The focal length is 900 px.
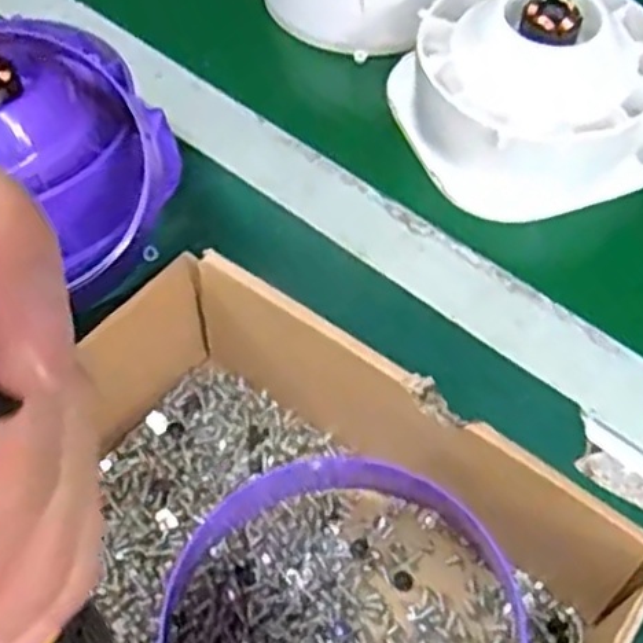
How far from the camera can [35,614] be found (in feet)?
0.448

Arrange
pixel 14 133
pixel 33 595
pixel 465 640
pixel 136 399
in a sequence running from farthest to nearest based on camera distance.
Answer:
pixel 14 133 → pixel 136 399 → pixel 465 640 → pixel 33 595

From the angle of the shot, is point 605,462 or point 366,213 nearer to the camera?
point 605,462

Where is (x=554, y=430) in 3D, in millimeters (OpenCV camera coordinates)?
(99, 46, 384)

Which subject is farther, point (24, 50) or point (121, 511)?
point (24, 50)

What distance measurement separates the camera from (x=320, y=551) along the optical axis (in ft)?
1.127

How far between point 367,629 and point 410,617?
0.017m

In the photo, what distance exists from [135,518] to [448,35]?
28.6 centimetres

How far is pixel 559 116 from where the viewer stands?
442mm

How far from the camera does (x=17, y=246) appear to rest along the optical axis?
0.332 ft

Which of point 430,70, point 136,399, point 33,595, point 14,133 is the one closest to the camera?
point 33,595

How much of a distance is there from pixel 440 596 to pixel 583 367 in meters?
0.123

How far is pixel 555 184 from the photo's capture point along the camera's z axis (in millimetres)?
455

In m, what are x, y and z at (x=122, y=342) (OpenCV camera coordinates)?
(-0.076, 0.008, 0.341)

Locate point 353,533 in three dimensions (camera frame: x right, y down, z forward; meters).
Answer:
(0.012, 0.082, 0.349)

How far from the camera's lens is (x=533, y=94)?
441 millimetres

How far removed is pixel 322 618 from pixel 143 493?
3.40 inches

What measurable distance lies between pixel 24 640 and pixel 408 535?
0.742 feet

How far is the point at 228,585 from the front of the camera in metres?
0.337

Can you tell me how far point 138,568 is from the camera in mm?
344

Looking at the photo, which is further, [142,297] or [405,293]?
[405,293]

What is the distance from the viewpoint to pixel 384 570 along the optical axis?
0.342 metres

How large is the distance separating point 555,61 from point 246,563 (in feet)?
0.912
